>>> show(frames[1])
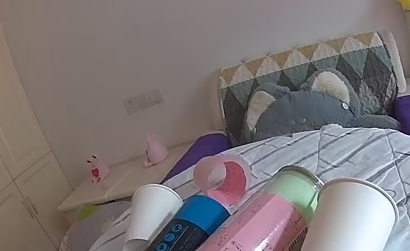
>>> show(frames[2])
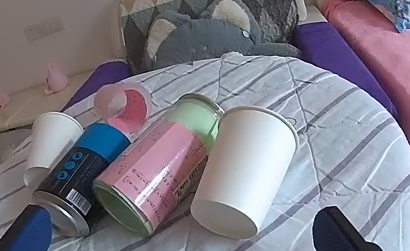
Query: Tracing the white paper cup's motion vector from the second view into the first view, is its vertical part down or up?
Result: down
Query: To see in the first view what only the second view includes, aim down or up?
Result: down
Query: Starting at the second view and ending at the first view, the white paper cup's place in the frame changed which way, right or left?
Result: right
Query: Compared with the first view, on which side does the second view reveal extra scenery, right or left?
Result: right
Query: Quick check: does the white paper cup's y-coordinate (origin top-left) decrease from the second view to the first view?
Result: no
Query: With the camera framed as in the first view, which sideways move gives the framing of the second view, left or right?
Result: right
